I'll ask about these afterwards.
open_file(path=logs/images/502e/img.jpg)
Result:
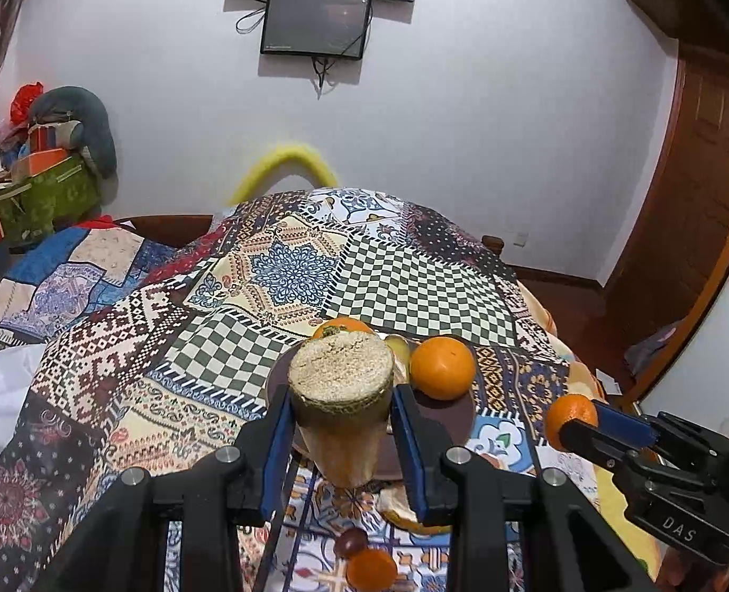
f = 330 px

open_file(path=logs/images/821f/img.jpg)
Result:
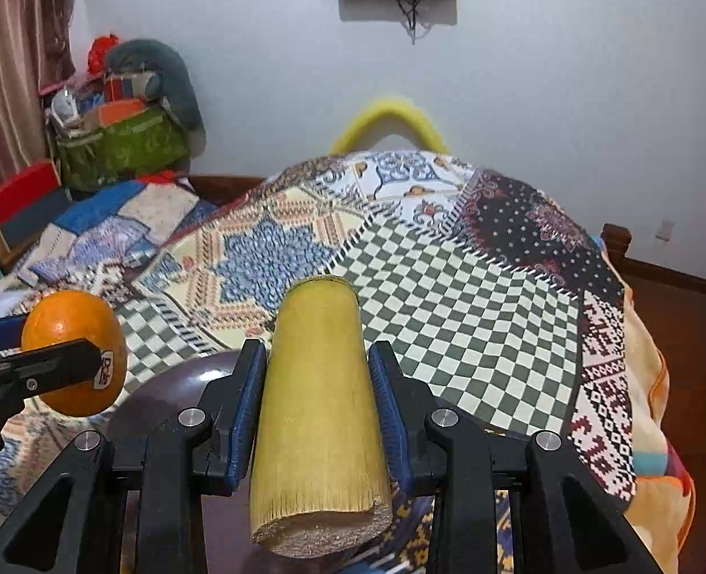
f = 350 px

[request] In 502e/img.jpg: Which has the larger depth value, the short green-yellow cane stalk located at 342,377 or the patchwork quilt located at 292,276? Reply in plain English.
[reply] It would be the patchwork quilt.
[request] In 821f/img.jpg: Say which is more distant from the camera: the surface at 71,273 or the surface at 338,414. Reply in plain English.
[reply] Farther: the surface at 71,273
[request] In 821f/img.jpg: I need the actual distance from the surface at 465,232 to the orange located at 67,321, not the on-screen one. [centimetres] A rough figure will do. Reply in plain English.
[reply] Approximately 39 cm.
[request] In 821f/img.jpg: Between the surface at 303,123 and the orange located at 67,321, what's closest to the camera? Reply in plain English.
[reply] The nearer one is the orange located at 67,321.
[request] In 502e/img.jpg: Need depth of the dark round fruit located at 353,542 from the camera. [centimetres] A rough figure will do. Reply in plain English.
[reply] It's about 17 cm away.
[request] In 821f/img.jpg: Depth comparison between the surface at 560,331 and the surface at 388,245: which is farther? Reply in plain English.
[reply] It's the surface at 388,245.
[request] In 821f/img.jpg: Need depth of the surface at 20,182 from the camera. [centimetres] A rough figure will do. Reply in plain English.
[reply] The surface at 20,182 sits about 65 cm away.
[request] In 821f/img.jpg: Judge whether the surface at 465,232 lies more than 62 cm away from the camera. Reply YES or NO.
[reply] NO
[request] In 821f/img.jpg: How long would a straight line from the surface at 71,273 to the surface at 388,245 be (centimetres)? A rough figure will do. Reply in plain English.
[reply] Best guess: 38 cm.
